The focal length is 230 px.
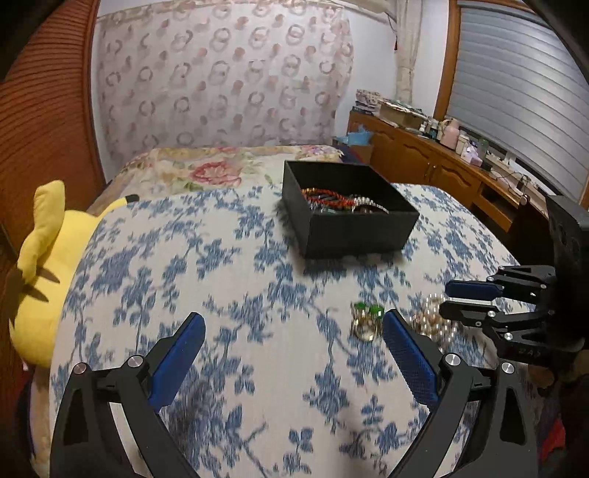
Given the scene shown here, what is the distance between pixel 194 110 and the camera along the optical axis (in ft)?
5.01

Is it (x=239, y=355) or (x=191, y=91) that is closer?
(x=239, y=355)

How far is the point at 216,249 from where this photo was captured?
22.8 centimetres

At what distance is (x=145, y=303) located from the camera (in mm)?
168

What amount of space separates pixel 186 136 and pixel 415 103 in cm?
213.5

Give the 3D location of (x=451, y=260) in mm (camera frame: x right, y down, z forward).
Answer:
(216, 14, 256)

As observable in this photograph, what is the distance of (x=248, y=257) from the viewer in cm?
22.4

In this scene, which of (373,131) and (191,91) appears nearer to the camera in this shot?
(191,91)

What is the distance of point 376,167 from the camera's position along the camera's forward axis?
181.3 cm

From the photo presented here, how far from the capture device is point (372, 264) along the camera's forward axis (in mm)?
235

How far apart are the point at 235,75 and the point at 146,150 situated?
102.5 centimetres

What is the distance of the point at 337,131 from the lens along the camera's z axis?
2.09 m

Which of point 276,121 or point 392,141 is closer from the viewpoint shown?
point 392,141

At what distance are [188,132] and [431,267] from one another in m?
2.07

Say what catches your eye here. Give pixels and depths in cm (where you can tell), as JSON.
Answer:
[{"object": "yellow plush toy", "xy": [44, 265]}, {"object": "shuttered window", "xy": [515, 85]}, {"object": "black open box", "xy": [353, 235], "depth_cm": 21.8}, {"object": "wooden cabinet", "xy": [423, 161], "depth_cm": 132.7}, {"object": "floral quilt", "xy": [206, 169], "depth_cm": 102.8}]

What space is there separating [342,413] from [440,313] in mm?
115

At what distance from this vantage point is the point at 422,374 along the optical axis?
0.213 feet

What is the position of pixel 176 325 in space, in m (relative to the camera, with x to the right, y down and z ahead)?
(-0.095, 0.061, 0.158)
